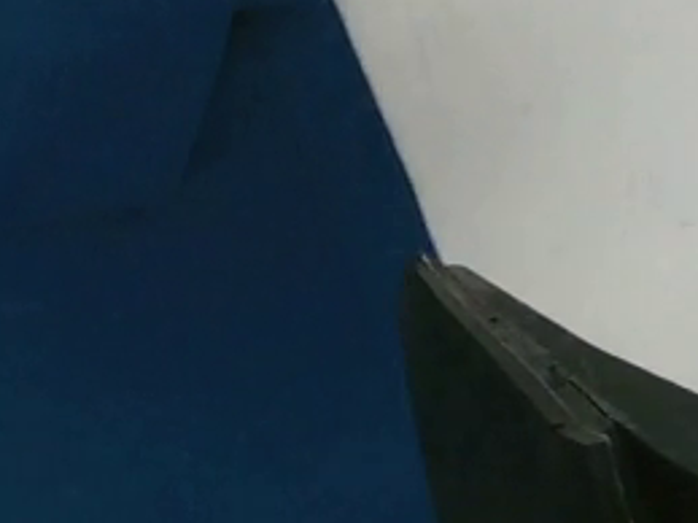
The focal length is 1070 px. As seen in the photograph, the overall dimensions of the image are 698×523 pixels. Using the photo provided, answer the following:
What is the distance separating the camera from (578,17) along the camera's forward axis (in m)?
0.33

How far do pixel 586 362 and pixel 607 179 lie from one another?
0.24 m

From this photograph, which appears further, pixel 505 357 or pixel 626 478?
pixel 505 357

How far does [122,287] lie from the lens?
29.5cm

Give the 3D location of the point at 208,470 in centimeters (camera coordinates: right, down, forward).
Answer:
(-4.1, 5.9, 30.9)

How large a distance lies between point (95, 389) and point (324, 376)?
6.7cm

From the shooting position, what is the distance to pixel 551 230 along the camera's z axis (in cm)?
33.7

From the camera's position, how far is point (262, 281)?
0.31 meters

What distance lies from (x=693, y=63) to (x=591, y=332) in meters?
0.09

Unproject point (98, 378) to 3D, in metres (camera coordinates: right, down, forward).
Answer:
(-0.070, 0.033, 0.296)

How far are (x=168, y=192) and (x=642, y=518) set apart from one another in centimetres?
23.1

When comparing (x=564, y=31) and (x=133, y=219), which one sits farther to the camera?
(x=564, y=31)

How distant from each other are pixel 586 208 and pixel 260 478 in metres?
0.13

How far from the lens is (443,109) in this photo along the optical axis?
322 mm

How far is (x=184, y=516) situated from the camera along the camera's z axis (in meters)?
0.31

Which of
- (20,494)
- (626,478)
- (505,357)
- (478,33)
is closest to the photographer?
(626,478)

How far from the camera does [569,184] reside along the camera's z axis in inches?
13.30

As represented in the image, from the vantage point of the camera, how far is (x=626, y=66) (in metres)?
0.34

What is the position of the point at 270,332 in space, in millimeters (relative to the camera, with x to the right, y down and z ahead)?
(-23, 20, 311)

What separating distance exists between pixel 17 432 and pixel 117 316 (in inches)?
1.65

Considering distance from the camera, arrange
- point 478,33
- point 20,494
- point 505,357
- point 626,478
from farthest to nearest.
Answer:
point 478,33
point 20,494
point 505,357
point 626,478

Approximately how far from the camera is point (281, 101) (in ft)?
1.00
